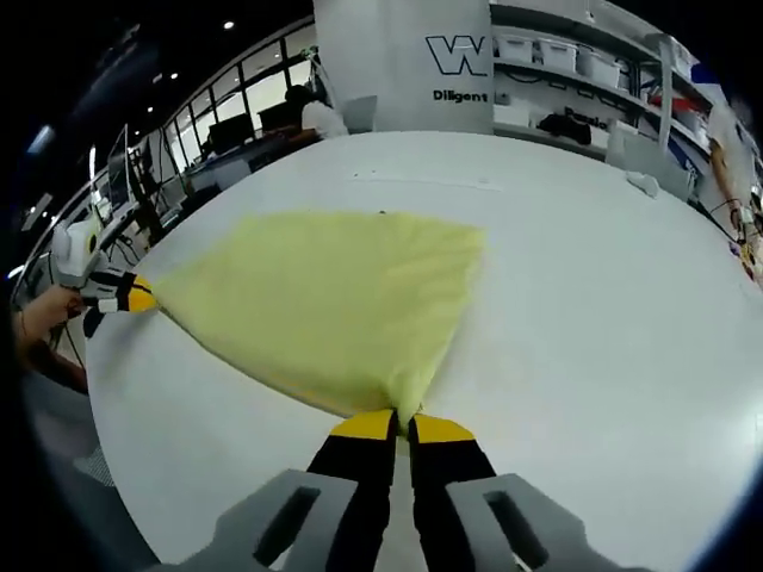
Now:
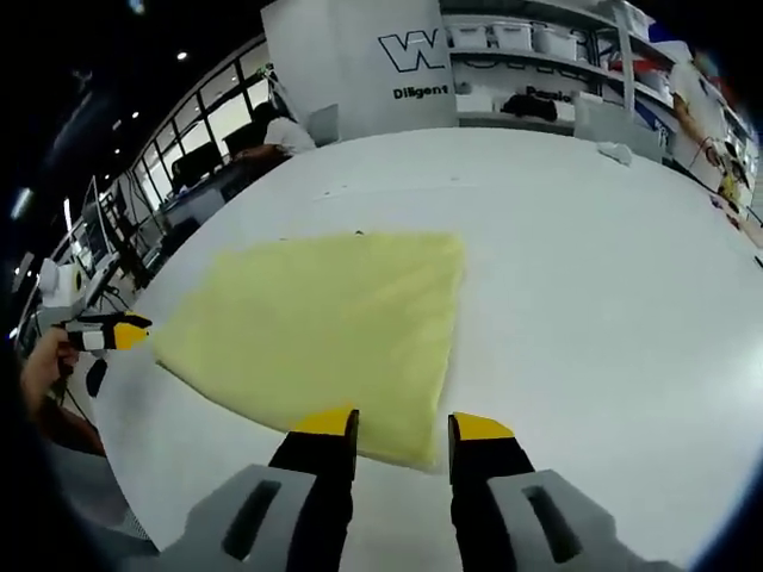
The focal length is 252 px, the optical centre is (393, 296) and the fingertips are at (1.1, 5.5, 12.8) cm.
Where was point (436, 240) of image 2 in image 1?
[458, 231]
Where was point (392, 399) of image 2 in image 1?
[389, 370]
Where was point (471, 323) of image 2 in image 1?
[480, 313]
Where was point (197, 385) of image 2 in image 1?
[197, 335]
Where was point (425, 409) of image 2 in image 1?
[420, 385]
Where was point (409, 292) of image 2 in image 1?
[424, 274]
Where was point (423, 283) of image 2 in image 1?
[439, 267]
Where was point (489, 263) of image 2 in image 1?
[506, 262]
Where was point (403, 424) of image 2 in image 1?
[395, 394]
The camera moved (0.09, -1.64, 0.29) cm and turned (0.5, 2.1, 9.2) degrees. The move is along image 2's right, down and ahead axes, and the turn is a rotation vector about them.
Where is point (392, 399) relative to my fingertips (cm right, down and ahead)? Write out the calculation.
Same point in image 1: (389, 370)
Lens distortion: too large to triangulate
Depth ~ 14.8 cm
Right of the camera ~ 0.0 cm
Down from the camera ~ 6.5 cm
Offset = (right, down, depth) - fingertips = (0.0, 6.5, 14.8) - (1.1, 5.5, 12.8) = (-1.1, 1.0, 2.0) cm
Between the fingers? no
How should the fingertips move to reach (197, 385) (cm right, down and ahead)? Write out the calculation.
Same point in image 1: (197, 335)
Lens distortion: too large to triangulate
Depth ~ 17.8 cm
Right of the camera ~ -19.1 cm
Down from the camera ~ 8.7 cm
Offset = (right, down, depth) - fingertips = (-19.1, 8.7, 17.8) - (1.1, 5.5, 12.8) = (-20.2, 3.2, 5.0) cm
Between the fingers? no
